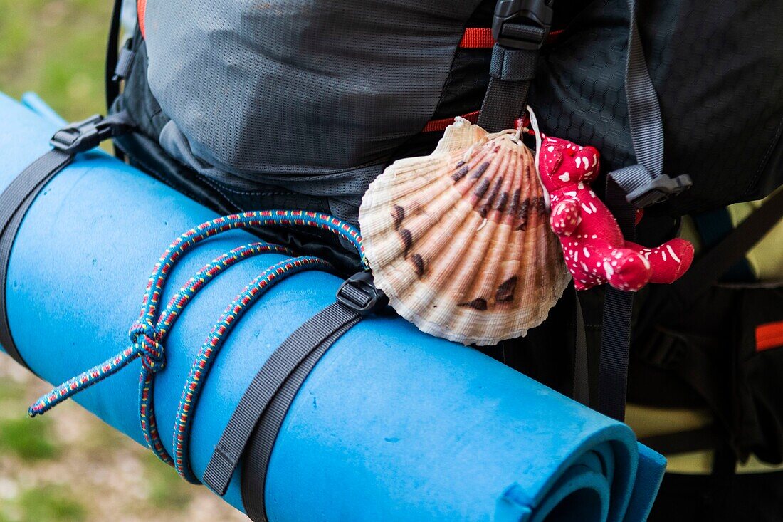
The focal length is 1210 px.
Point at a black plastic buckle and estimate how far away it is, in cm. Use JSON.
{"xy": [658, 190], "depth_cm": 61.9}
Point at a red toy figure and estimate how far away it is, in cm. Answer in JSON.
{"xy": [600, 226], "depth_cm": 64.1}
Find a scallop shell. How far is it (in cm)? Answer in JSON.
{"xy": [465, 238], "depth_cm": 66.9}
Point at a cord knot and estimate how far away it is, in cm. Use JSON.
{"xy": [148, 347], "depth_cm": 68.9}
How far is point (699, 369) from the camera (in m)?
0.786
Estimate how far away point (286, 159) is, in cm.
70.8
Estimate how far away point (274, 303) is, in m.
0.689
